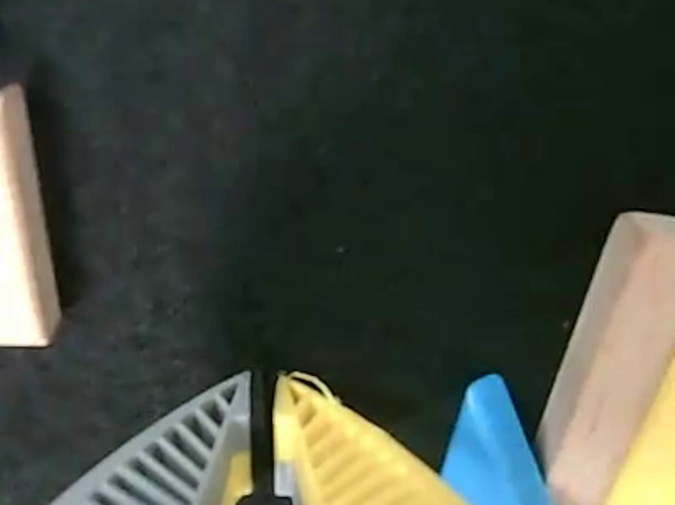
Question: Estimate, in the real 3D scene, the distance from the spot at pixel x=218, y=12 to the spot at pixel x=647, y=246.
Answer: approximately 0.061 metres

Question: Work out how far the spot at pixel x=444, y=225 is from the spot at pixel x=284, y=174.
Answer: approximately 0.022 metres

Question: What's the z-distance of the spot at pixel x=609, y=391 from the camera?
Answer: approximately 0.107 metres

